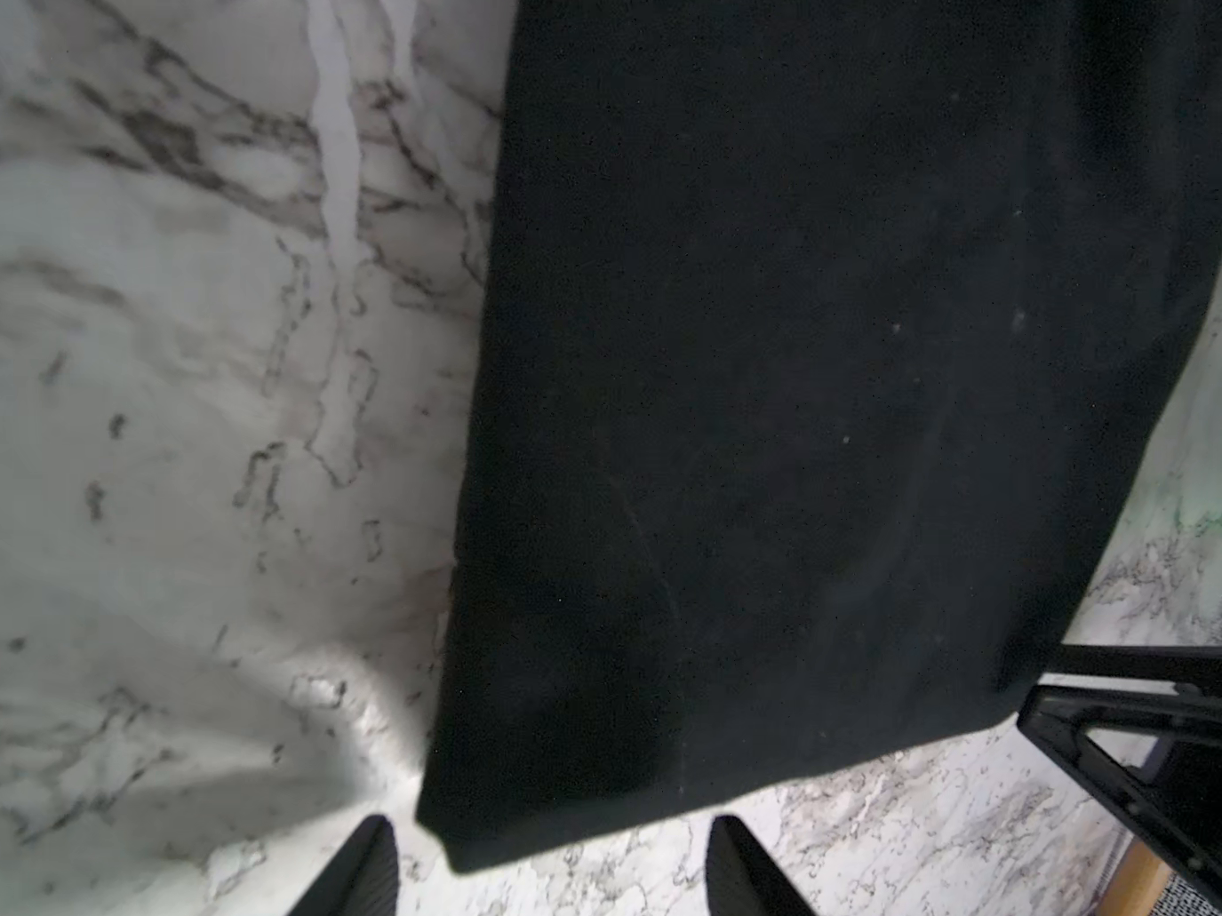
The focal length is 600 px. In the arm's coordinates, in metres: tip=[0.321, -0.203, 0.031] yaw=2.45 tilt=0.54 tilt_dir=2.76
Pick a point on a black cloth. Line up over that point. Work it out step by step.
Black cloth: at (866, 192)
Where the gripper would land: (479, 744)
Error right in the picture ≈ 0.063 m
Error up in the picture ≈ 0.093 m
Picture right, in the arm's axes = (cos(yaw), sin(yaw)) = (cos(2.45), sin(2.45)) = (-0.770, 0.638)
Picture up, in the arm's axes = (-sin(yaw), cos(yaw)) = (-0.638, -0.770)
Move = error right * picture right + error up * picture up = 0.063 * (-0.770, 0.638) + 0.093 * (-0.638, -0.770) = (-0.108, -0.031) m
Goal = tip + move = (0.321, -0.203) + (-0.108, -0.031) = (0.213, -0.234) m
Length of the move = sqrt((-0.108)^2 + (-0.031)^2) = 0.112 m
Lined up to begin with (within 0.02 m)? 0.112 >= 0.02, so no
